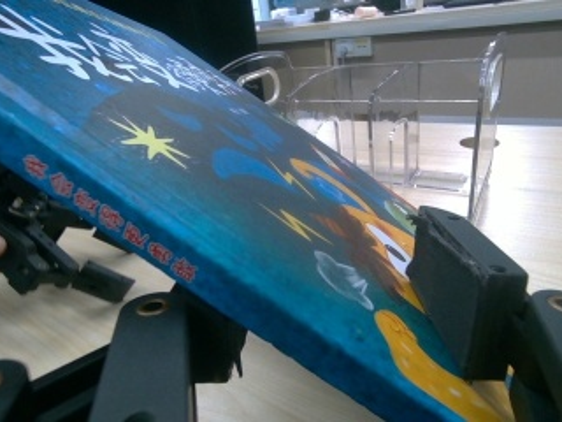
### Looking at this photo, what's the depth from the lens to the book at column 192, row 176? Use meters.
approx. 0.083 meters

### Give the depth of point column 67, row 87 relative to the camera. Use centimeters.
approx. 8.3 centimeters

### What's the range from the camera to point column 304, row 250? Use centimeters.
approx. 8.5 centimeters

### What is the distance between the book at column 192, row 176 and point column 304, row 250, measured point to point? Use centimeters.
approx. 2.9 centimeters

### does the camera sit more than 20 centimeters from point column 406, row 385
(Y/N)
N

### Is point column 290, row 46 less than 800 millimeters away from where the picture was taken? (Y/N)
N

